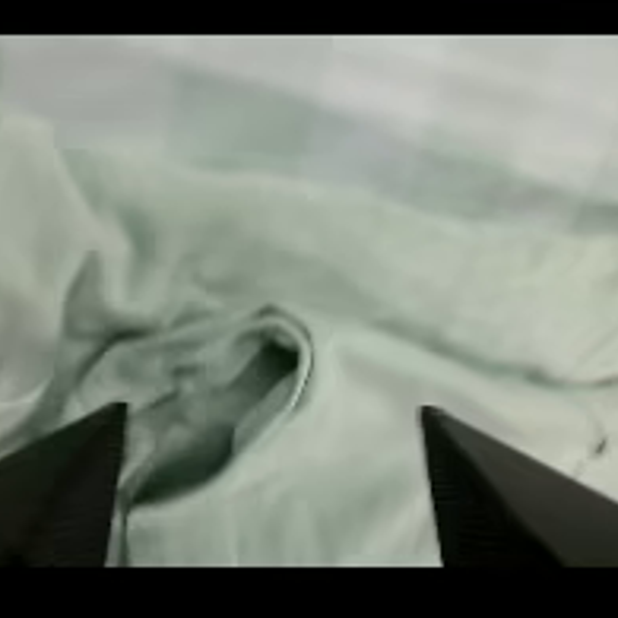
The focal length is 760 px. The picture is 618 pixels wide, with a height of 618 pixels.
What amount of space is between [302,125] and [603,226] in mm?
138

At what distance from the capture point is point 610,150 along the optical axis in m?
0.271

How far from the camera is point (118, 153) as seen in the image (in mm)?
184

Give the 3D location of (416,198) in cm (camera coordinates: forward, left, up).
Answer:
(23.6, -3.3, 3.4)

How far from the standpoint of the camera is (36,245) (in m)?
0.180

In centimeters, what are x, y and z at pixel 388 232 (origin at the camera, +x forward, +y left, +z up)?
(23.4, -2.4, 2.3)

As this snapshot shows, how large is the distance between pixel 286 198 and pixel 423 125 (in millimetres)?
48

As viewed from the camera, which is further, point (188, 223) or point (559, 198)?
point (559, 198)

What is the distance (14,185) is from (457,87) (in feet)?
0.423

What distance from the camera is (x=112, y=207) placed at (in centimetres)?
18.8

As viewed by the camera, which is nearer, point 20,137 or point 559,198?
point 20,137

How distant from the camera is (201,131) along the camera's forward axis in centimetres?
19.2

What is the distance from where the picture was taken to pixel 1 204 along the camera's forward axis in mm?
174

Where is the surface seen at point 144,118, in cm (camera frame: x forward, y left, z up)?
(18.3, 4.0, 4.6)

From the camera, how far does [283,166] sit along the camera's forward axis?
20.8cm

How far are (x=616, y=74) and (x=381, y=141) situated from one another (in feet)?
0.307

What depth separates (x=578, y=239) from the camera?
281 millimetres

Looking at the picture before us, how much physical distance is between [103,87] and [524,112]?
13.4cm

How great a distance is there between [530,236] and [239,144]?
0.118 m

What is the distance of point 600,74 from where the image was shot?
253mm

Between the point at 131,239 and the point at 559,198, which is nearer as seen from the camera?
the point at 131,239
